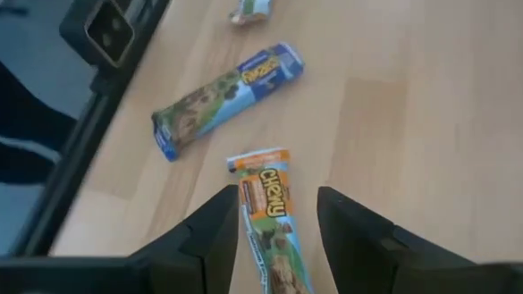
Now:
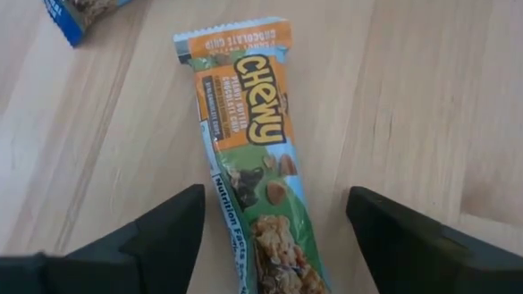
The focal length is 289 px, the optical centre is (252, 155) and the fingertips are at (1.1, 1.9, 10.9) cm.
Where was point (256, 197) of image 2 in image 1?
[271, 245]
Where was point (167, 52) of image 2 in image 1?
[221, 163]
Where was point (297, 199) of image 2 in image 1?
[292, 246]
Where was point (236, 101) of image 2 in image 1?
[260, 194]
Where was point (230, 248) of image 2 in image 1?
[258, 276]
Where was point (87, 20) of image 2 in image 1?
[179, 148]
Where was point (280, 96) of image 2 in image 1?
[283, 190]
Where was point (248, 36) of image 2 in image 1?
[266, 157]
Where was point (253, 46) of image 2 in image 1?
[269, 162]
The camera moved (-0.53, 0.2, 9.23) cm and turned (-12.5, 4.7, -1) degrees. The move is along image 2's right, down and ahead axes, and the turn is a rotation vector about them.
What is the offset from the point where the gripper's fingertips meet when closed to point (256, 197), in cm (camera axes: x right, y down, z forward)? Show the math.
Same point in image 1: (271, 245)
Lens distortion: small
Without the rotation = (271, 245) rotated by (12.5, -4.7, 1) degrees = (246, 179)
Parallax in y = 179 − 197 = -18 px
Pixels from centre = 179 − 155 = 24 px
Depth = (focal length × move down − pixels from centre × move ahead) / parallax = (289 × 0.2 − 24 × 9.23) / (-18) = (57.8 − 221.52) / (-18) = -163.72 / (-18) = 9.1 cm
Right of the camera = (x − centre x) × depth / focal length = (256 − 252) × 9.1 / 289 = 0.1 cm
Down from the camera = (y − centre y) × depth / focal length = (197 − 155) × 9.1 / 289 = 1.3 cm
From the fingertips = (right, down, depth) − fingertips = (0.1, 1.3, 9.1) − (1.1, 1.9, 10.9) = (-1.0, -0.6, -1.8) cm
Would closing now pinch that exact spot? maybe
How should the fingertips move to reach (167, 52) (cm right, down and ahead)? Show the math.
Same point in image 1: (221, 163)
Lens distortion: small
Without the rotation = (221, 163) rotated by (12.5, -4.7, 1) degrees = (196, 98)
Parallax in y = 98 − 52 = 46 px
Pixels from centre = 98 − 155 = -57 px
Depth = (focal length × move down − pixels from centre × move ahead) / parallax = (289 × 0.2 − (-57) × 9.23) / 46 = (57.8 − (-526.11)) / 46 = 583.91 / 46 = 12.7 cm
Right of the camera = (x − centre x) × depth / focal length = (167 − 252) × 12.7 / 289 = -3.7 cm
Down from the camera = (y − centre y) × depth / focal length = (52 − 155) × 12.7 / 289 = -4.5 cm
From the fingertips = (right, down, depth) − fingertips = (-3.7, -4.5, 12.7) − (1.1, 1.9, 10.9) = (-4.8, -6.4, 1.8) cm
Would closing now pinch that exact spot? no
